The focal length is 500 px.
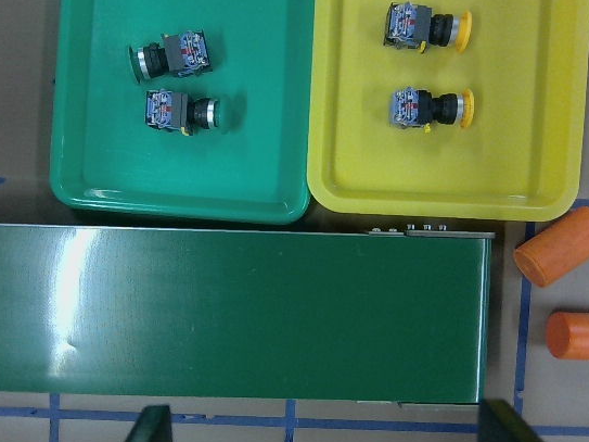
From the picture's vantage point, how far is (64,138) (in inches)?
19.26

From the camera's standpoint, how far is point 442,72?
0.517 meters

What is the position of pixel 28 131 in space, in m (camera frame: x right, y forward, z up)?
(-0.272, 0.510, 0.091)

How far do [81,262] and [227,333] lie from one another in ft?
0.475

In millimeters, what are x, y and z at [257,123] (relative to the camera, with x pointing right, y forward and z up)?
(-38, 512, 100)

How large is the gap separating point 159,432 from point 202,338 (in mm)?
326

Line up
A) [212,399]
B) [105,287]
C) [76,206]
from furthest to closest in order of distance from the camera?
[212,399] > [76,206] > [105,287]

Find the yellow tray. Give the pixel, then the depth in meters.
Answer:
(542,134), 0.516 meters

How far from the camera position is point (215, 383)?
450mm

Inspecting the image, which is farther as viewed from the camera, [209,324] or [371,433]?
[371,433]

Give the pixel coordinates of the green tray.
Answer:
(260, 156)

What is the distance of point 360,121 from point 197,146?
0.168 meters

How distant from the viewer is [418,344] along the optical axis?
0.454 m

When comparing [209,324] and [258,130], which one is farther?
[258,130]

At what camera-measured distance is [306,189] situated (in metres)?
0.492

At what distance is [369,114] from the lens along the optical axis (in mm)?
515

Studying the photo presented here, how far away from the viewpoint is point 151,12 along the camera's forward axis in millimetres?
506

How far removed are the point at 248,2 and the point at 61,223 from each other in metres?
0.295

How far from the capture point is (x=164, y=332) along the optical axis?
0.448m
